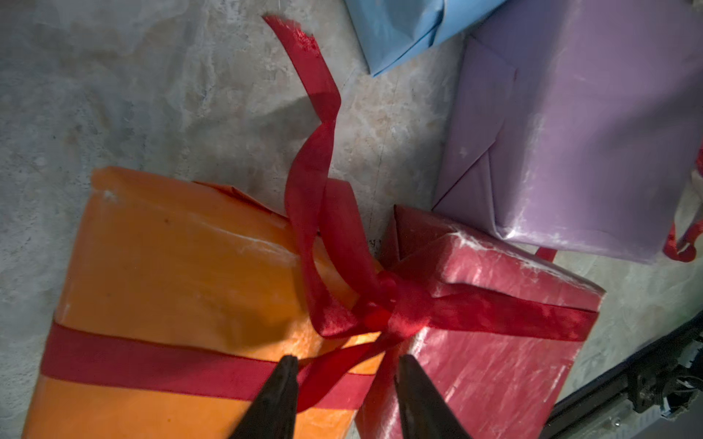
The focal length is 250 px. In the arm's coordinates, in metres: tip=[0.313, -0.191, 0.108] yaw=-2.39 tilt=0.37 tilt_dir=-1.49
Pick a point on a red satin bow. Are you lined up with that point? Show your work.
Red satin bow: pixel (396, 307)
Going straight down, the gripper lands at: (337, 334)
Offset right in the picture ≈ 0.021 m
Offset up in the picture ≈ 0.019 m
Picture right, in the arm's axes = (cos(yaw), sin(yaw)) = (cos(-2.39), sin(-2.39)) = (-0.731, -0.683)
Picture up, in the arm's axes = (-sin(yaw), cos(yaw)) = (0.683, -0.731)
Move = offset right · picture right + offset up · picture up = 0.021 · (-0.731, -0.683) + 0.019 · (0.683, -0.731) = (-0.002, -0.028) m
New position = tip + move = (0.313, -0.191) + (-0.002, -0.028) = (0.311, -0.219) m
Distance to move = √((-0.002)² + (-0.028)²) = 0.028 m
Lined up (within 0.02 m)? 0.028 ≥ 0.02, so no
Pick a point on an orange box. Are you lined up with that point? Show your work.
Orange box: pixel (184, 270)
Going straight down, the gripper lands at: (337, 334)
Offset right in the picture ≈ -0.060 m
Offset up in the picture ≈ 0.033 m
Picture right, in the arm's axes = (cos(yaw), sin(yaw)) = (cos(-2.39), sin(-2.39)) = (-0.731, -0.683)
Picture up, in the arm's axes = (-sin(yaw), cos(yaw)) = (0.683, -0.731)
Move = offset right · picture right + offset up · picture up = -0.060 · (-0.731, -0.683) + 0.033 · (0.683, -0.731) = (0.066, 0.017) m
New position = tip + move = (0.313, -0.191) + (0.066, 0.017) = (0.379, -0.174) m
Distance to move = √(0.066² + 0.017²) = 0.068 m
Lined up (within 0.02 m)? 0.068 ≥ 0.02, so no
